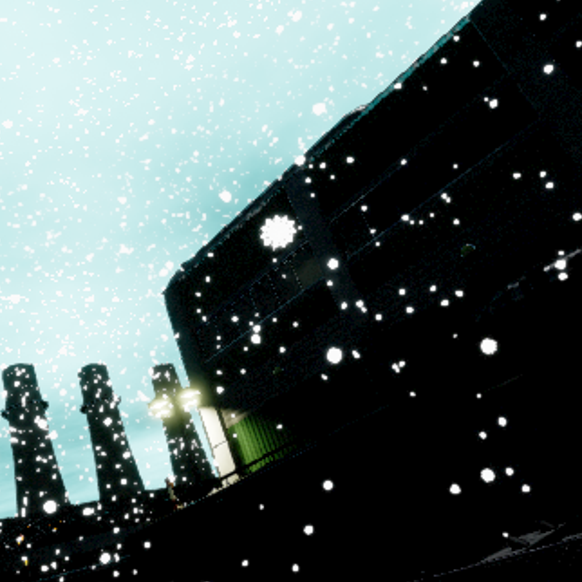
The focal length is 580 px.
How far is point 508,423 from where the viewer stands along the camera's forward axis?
55.3ft

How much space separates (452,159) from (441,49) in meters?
3.54

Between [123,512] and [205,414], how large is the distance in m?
26.2

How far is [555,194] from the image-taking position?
16489 millimetres

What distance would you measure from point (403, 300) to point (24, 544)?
25.5 m

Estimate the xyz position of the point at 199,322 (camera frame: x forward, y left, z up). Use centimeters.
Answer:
(2477, 410, -144)

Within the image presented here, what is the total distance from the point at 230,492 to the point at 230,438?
747 centimetres

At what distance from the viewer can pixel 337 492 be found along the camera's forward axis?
13.7 m

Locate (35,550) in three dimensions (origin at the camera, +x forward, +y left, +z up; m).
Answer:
(38.00, 18.02, -18.25)

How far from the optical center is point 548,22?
1705cm

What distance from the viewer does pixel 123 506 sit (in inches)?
1753

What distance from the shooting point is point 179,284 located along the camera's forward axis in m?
25.8

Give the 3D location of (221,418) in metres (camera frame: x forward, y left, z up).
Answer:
(23.29, 2.97, -5.27)

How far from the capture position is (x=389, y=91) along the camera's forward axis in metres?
19.8

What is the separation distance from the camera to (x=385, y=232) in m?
19.5

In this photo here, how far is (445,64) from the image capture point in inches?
740
